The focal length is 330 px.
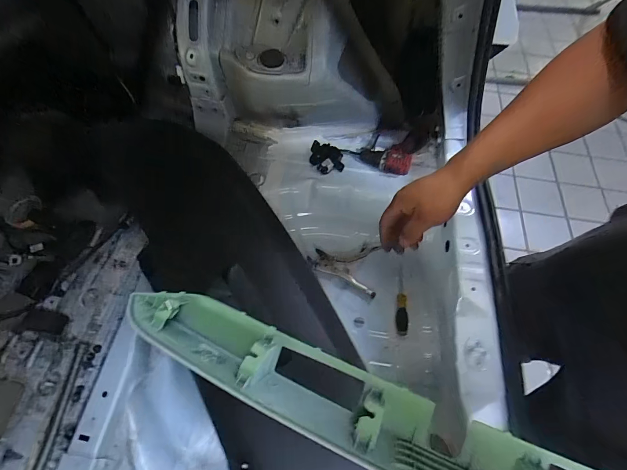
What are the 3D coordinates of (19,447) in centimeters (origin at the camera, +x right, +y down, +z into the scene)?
(-55.2, 40.0, 62.1)

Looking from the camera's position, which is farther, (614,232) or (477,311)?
(477,311)

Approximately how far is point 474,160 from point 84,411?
0.809 m

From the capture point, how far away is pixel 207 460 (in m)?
0.700

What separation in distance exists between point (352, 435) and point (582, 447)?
40.8cm

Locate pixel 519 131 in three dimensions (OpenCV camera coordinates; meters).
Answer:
(0.257, -0.129, 0.410)

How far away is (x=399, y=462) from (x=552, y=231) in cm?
182.9

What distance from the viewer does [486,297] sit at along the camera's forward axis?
2.196ft

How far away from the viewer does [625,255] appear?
0.502 metres

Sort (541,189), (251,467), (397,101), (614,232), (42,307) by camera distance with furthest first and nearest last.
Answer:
1. (541,189)
2. (397,101)
3. (42,307)
4. (251,467)
5. (614,232)

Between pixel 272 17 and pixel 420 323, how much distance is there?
0.881m

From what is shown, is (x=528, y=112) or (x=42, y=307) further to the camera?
(x=42, y=307)

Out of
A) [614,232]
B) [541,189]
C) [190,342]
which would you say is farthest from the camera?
[541,189]

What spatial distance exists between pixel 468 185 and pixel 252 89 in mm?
637

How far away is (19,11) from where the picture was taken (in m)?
0.873

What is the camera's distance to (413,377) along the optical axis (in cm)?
82.0

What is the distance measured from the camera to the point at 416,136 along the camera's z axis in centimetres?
103.0

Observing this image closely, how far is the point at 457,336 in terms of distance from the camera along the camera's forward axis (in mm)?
657

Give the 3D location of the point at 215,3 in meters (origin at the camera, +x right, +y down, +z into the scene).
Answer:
(-0.230, -0.545, 0.776)

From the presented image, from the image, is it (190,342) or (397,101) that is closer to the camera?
(190,342)

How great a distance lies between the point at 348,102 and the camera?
0.958m

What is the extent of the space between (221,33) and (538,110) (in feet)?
2.387

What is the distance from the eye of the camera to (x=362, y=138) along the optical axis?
1.024m
